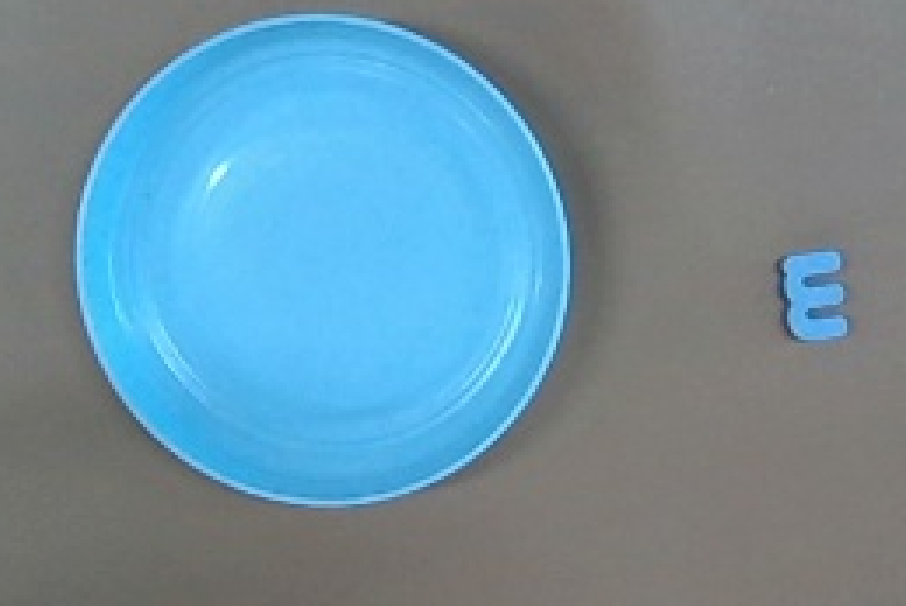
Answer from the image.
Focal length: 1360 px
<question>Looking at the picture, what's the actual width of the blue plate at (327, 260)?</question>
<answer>20 centimeters</answer>
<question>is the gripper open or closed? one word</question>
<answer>Unseen</answer>
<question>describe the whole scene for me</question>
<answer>A round, shiny blue plate sits empty on a plain grey-brown surface. Off to its right is a small blue piece shaped like a letter, resembling an E or a sideways m. Nothing else is on the surface.</answer>
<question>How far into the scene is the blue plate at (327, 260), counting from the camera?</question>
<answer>I'd say 56 centimeters.</answer>
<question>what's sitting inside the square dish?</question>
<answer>nothing, and the dish is round</answer>
